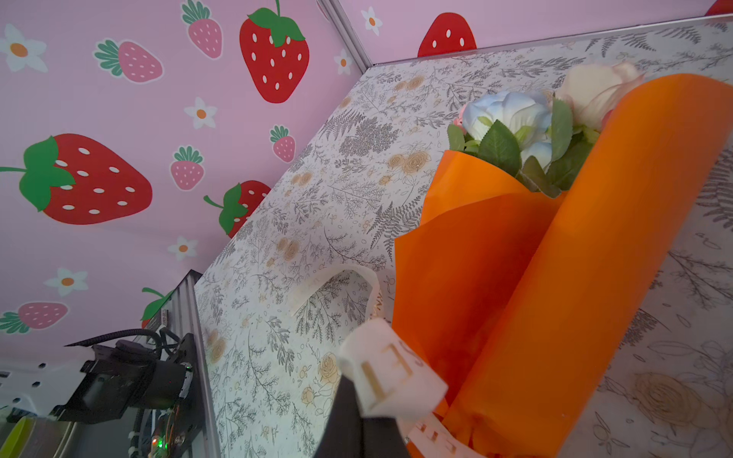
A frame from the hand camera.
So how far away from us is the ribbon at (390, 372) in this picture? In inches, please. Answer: 2.6 inches
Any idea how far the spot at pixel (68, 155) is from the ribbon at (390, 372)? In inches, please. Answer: 28.5 inches
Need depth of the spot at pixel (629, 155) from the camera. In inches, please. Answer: 6.0 inches
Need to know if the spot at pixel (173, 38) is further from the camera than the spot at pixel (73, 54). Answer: yes
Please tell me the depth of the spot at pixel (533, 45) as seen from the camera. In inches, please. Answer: 15.7 inches
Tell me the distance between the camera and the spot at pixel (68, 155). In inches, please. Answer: 19.2 inches
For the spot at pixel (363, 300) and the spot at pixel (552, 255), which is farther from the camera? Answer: the spot at pixel (363, 300)
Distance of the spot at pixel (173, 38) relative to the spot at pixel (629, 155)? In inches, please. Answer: 28.7 inches
